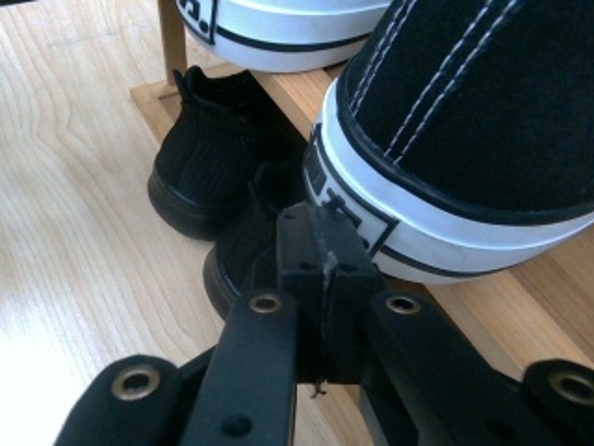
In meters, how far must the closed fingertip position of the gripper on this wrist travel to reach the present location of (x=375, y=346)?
0.04

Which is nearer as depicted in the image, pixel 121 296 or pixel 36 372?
pixel 36 372

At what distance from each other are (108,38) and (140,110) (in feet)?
0.39

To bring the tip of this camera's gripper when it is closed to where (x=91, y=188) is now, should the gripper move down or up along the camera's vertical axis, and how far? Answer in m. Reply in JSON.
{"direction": "up", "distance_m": 0.035}

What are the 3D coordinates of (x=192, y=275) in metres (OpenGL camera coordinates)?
(-0.079, -0.040, -0.299)

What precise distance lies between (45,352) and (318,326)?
0.811ft

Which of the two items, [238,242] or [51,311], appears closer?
[238,242]

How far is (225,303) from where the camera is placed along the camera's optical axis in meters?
0.25

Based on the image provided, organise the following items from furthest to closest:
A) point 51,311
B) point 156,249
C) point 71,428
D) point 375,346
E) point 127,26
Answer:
point 127,26
point 156,249
point 51,311
point 375,346
point 71,428

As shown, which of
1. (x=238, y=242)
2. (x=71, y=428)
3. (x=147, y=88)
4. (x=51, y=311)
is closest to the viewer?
(x=71, y=428)

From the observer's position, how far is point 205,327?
0.28 metres

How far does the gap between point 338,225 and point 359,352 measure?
0.04m

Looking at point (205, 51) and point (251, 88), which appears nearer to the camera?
point (251, 88)

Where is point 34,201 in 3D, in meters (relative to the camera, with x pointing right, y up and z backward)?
(-0.208, 0.017, -0.306)

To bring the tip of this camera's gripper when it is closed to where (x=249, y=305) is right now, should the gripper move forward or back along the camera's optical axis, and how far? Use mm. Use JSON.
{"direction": "back", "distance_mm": 37}

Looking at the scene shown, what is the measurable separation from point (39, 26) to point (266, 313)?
0.48 metres

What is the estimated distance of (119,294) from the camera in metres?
0.28

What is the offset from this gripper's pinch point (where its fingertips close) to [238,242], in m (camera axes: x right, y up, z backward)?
(-0.036, -0.005, -0.127)

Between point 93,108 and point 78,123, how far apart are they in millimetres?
22

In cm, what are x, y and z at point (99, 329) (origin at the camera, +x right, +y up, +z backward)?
(-13.5, -7.3, -26.7)

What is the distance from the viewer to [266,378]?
0.06 meters

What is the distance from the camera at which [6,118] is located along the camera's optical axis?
341mm

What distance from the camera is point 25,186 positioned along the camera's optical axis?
31.1 cm

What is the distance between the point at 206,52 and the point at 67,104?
0.510ft

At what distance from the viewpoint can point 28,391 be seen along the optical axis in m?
0.24

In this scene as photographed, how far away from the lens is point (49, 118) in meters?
0.35

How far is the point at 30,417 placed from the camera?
23.4 cm
